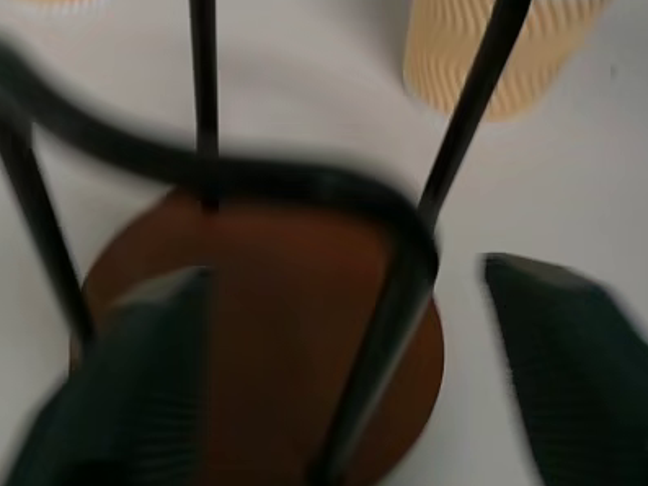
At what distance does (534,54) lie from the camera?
0.724 feet

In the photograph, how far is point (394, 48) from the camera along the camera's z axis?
0.272 m

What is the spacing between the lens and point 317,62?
10.31 inches

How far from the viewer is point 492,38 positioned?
12.4 centimetres

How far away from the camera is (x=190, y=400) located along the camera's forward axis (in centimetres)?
8.4

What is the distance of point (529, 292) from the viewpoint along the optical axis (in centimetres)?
8.9

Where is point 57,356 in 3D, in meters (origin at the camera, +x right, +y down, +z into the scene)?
(-0.075, 0.032, 0.177)

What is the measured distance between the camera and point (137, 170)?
7.1 centimetres

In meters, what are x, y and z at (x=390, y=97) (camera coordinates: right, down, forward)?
(0.026, -0.059, 0.257)

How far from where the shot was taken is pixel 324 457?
15.1 centimetres

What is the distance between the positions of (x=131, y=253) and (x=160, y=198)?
26 mm

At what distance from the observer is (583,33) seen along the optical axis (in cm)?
21.9

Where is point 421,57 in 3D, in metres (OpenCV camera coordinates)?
(0.036, -0.069, 0.240)
